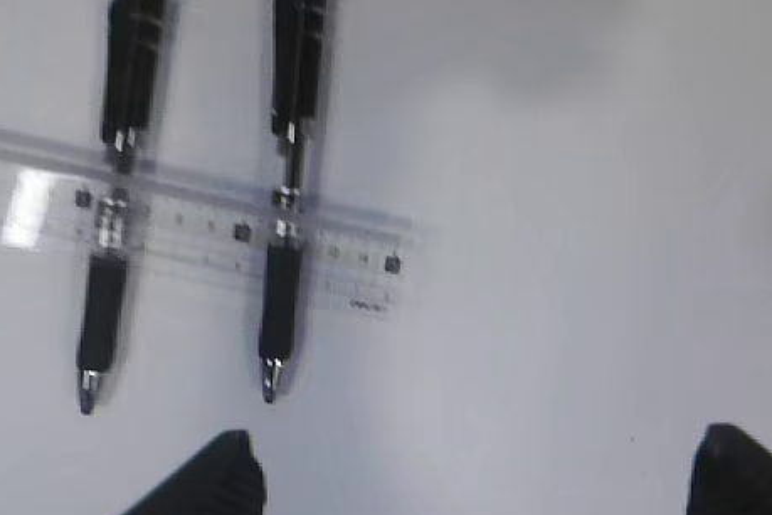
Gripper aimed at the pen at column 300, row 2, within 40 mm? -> No.
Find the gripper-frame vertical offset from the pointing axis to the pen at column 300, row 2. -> Up 44 mm.
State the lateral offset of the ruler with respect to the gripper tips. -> Left 147 mm.
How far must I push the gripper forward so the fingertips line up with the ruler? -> Approximately 165 mm.
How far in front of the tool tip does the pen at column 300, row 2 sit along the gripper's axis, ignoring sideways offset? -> Approximately 178 mm.
